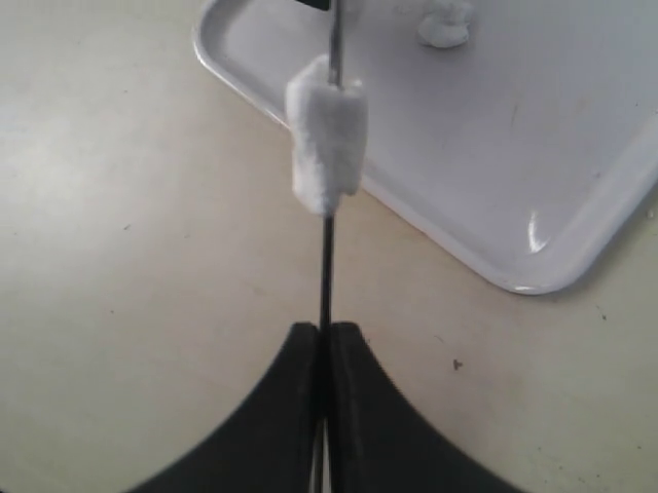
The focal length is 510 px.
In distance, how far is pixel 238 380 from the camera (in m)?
0.272

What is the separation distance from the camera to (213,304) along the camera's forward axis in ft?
0.930

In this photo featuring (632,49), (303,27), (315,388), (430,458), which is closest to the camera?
(430,458)

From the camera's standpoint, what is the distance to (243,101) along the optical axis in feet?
0.999

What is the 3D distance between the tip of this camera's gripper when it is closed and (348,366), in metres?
0.027

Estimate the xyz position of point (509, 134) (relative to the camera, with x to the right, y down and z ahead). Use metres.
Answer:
(0.095, -0.048, 0.266)

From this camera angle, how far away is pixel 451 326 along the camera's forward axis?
0.831 ft

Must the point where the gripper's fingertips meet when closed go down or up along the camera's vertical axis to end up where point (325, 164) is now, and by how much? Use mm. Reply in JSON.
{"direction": "up", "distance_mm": 44}

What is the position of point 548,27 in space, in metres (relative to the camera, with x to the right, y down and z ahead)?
(0.118, -0.106, 0.272)

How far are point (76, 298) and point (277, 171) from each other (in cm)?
14.1

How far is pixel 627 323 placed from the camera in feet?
0.778

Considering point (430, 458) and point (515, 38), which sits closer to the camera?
point (430, 458)

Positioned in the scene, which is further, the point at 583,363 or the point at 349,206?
the point at 349,206

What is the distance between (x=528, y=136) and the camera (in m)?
0.263

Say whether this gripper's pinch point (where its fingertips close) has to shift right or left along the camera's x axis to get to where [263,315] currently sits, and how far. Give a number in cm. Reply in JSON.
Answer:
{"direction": "left", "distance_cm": 3.4}

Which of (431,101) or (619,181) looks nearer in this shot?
(619,181)

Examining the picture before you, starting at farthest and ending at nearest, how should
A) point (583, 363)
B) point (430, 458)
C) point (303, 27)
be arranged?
point (303, 27), point (583, 363), point (430, 458)

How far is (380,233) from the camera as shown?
270 mm

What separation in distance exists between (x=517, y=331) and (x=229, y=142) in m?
0.189

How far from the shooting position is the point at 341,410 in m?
0.084

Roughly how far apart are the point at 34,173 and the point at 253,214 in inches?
5.99

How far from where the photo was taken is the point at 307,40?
0.993ft

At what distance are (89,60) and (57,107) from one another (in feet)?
0.123

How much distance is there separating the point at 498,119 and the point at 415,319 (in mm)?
114

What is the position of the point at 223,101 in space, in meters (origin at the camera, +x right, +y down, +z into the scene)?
(-0.063, -0.075, 0.308)

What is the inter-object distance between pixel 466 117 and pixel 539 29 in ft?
0.199

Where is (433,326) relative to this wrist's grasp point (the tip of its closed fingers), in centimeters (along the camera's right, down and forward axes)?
(5.4, 1.9, 13.5)
